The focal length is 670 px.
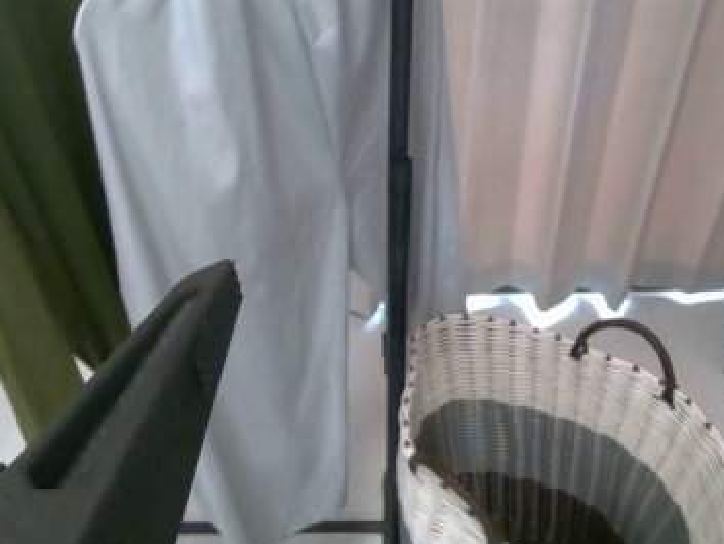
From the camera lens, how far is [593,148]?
1.467 meters

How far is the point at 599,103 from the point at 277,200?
103.8cm

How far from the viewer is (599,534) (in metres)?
0.985

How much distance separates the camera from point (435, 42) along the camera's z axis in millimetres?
677

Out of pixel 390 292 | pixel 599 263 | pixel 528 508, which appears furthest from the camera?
pixel 599 263

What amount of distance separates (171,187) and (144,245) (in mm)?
52

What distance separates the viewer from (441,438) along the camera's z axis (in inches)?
40.08

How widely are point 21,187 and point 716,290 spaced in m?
1.704

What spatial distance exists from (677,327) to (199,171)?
144.1cm

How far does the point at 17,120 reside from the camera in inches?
23.89

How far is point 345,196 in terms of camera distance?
0.689 metres

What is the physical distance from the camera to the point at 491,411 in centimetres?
101.1

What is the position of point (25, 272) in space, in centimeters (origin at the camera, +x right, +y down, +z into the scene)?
(-27.5, 0.1, 58.6)

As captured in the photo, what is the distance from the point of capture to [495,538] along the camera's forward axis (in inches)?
24.74

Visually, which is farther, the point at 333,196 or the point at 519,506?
the point at 519,506

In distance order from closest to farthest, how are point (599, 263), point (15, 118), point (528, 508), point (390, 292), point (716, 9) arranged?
point (15, 118), point (390, 292), point (528, 508), point (716, 9), point (599, 263)

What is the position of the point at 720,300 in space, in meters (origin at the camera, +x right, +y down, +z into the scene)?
(0.965, 0.076, 1.705)

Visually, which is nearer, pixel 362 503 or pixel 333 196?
pixel 333 196

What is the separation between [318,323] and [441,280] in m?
0.227

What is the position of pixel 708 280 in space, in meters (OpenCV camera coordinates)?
(0.942, 0.021, 1.729)

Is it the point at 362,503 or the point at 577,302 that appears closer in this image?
the point at 362,503

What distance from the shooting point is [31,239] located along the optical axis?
616 mm

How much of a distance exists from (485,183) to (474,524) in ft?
3.235
